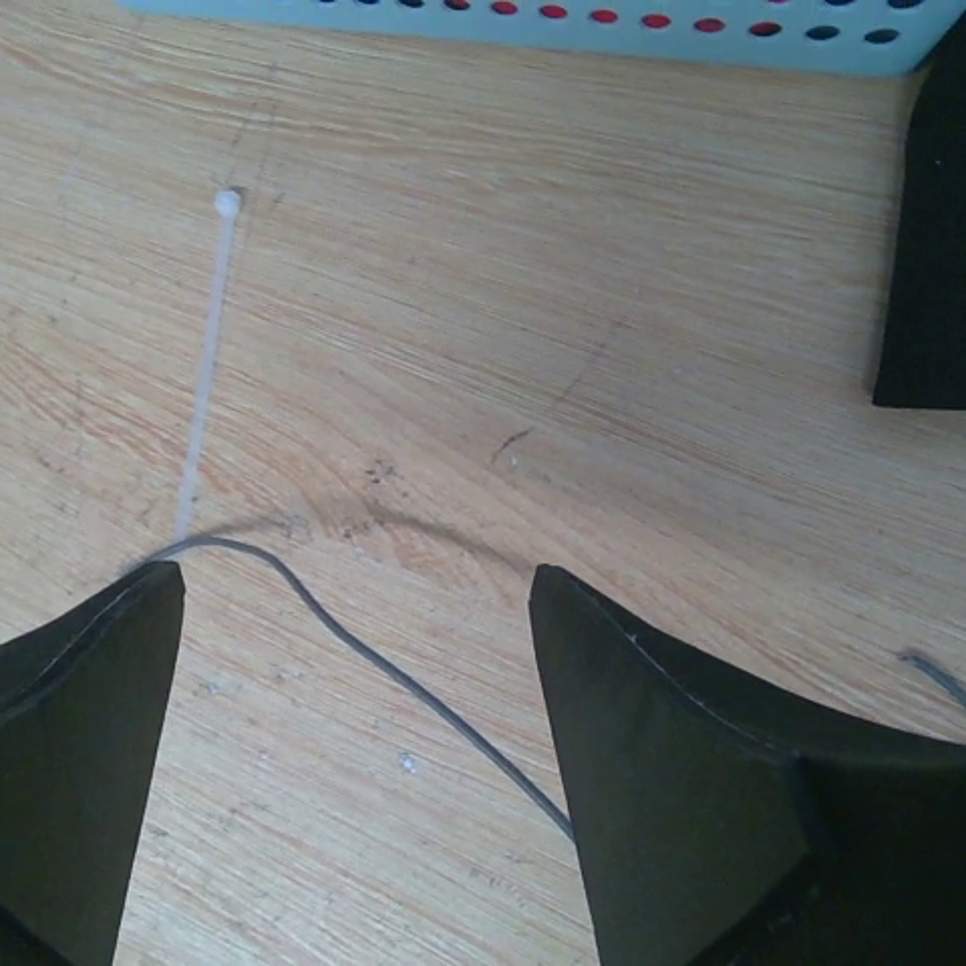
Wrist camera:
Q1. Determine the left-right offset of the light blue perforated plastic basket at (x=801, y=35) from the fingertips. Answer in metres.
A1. 0.124 right

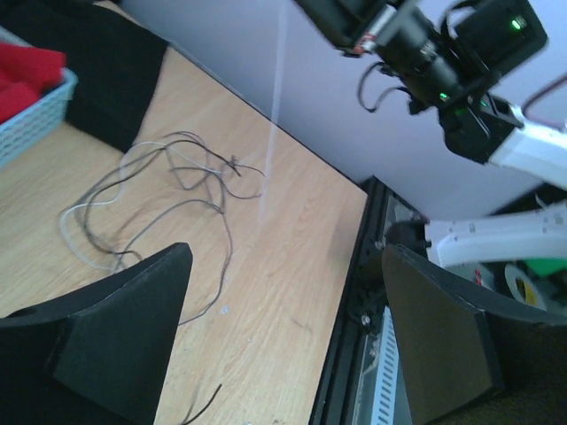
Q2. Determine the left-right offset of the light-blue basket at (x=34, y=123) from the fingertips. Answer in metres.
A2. 0.303 left

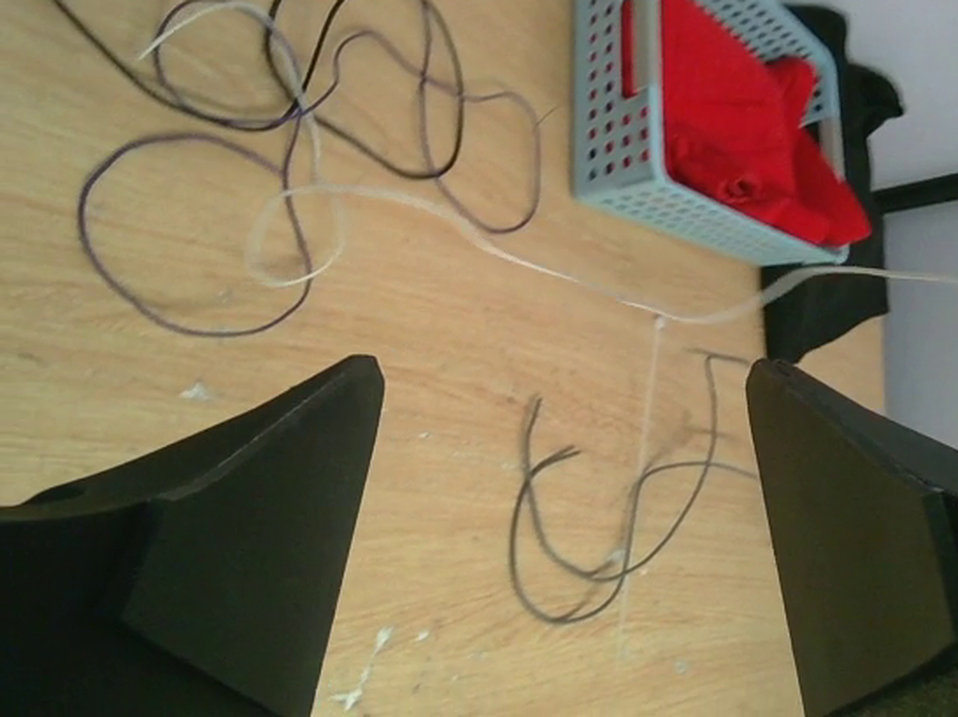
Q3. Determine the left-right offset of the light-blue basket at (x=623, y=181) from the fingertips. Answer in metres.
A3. 0.047 right

